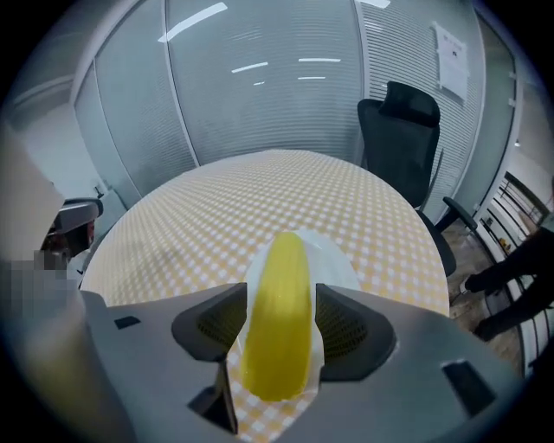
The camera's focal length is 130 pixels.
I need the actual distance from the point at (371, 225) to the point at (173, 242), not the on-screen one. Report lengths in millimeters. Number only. 377
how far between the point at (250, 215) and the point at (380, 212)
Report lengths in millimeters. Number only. 259
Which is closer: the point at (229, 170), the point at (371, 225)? point at (371, 225)
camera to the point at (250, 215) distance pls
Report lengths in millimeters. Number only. 256
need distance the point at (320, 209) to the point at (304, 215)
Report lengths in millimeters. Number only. 37
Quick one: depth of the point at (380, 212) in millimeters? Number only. 219
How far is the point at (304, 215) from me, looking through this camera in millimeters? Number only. 237
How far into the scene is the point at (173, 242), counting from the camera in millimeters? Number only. 224
